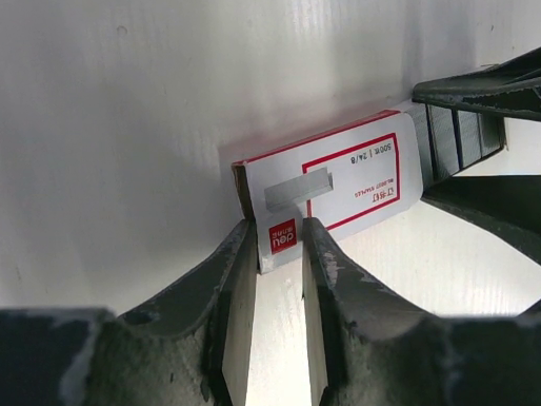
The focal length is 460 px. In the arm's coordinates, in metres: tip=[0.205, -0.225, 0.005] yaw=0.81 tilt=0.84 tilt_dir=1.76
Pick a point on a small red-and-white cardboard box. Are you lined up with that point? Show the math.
Small red-and-white cardboard box: pixel (342, 178)
Going straight down, the gripper lands at: (277, 226)
Offset right in the picture ≈ 0.021 m
Offset up in the picture ≈ 0.014 m
Picture right, in the arm's axes = (cos(yaw), sin(yaw)) = (cos(0.81), sin(0.81)) = (0.689, 0.724)
Picture up, in the arm's axes = (-sin(yaw), cos(yaw)) = (-0.724, 0.689)
Move = offset right × picture right + offset up × picture up = 0.021 × (0.689, 0.724) + 0.014 × (-0.724, 0.689) = (0.004, 0.025) m
Goal = tip + move = (0.205, -0.225) + (0.004, 0.025) = (0.209, -0.200) m
Length of the move = √(0.004² + 0.025²) = 0.025 m
Lined up (within 0.02 m)? 0.025 ≥ 0.02, so no
